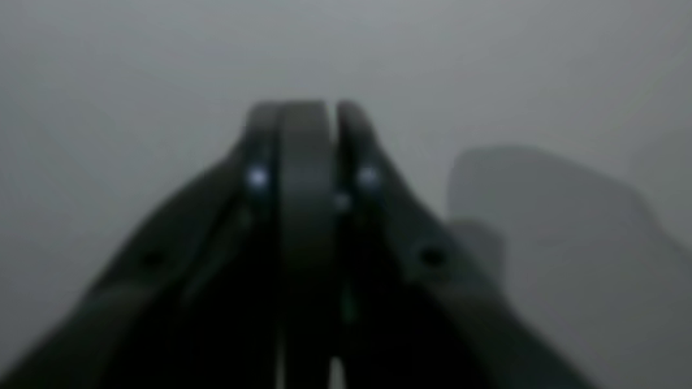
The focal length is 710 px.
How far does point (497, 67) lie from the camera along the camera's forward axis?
5.75 inches

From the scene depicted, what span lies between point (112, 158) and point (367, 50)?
8.7 cm

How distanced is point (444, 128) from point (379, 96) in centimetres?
1.6

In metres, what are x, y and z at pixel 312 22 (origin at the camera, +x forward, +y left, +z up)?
(0.160, 0.008, 0.039)

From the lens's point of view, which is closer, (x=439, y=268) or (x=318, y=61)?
(x=439, y=268)

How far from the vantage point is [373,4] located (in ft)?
0.50

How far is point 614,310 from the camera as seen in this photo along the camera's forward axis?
148mm

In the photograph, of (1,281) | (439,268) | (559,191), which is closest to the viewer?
(439,268)

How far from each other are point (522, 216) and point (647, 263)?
2.5cm

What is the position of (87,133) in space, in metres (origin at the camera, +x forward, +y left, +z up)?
(0.203, 0.076, 0.018)

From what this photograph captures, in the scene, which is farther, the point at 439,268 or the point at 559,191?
the point at 559,191

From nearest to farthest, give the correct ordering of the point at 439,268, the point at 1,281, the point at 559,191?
the point at 439,268 < the point at 559,191 < the point at 1,281

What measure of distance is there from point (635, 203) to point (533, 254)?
0.89 inches

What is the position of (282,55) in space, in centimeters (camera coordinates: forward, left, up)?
(16.6, 1.5, 3.3)

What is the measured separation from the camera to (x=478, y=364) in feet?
0.23

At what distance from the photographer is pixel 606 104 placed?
139 millimetres

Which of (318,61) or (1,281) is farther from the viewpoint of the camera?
(1,281)

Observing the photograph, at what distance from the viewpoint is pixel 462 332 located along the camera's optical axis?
0.07 m

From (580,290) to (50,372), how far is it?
11.4 cm

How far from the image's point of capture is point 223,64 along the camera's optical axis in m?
0.17

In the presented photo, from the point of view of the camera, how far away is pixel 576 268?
15.0 centimetres

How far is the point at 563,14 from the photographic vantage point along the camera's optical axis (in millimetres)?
138
